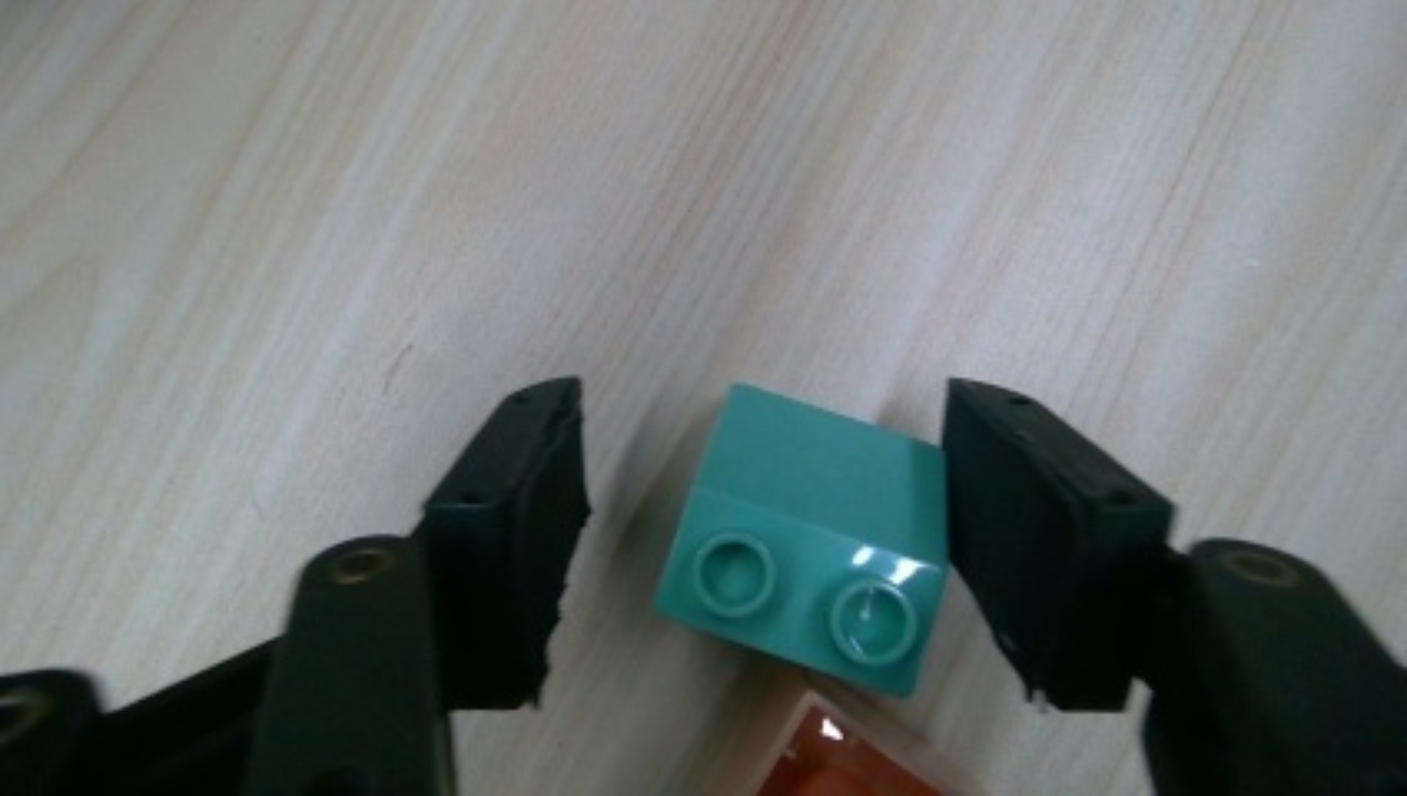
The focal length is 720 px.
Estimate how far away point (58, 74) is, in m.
0.131
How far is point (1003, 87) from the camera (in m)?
0.123
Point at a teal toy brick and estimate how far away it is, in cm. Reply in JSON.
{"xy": [808, 555], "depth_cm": 8.2}
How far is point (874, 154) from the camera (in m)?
0.122
